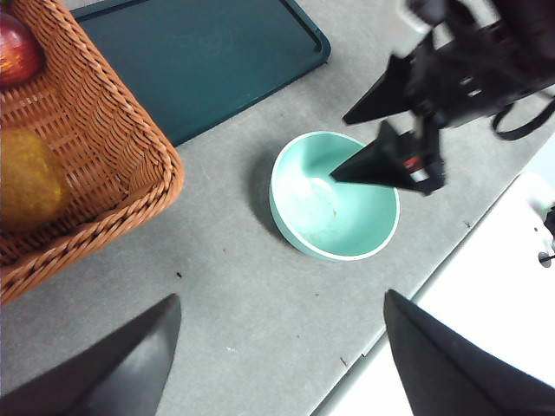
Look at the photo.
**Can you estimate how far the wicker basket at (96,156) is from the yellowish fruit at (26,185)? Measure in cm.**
Approximately 7.3 centimeters.

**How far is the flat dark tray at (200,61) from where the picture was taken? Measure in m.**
Approximately 0.402 meters.

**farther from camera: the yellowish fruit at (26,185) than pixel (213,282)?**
No.

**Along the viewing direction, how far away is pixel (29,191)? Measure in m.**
Approximately 0.262 meters.

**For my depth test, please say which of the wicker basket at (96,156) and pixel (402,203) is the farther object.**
Pixel (402,203).

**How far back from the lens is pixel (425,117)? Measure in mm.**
Approximately 295 millimeters.

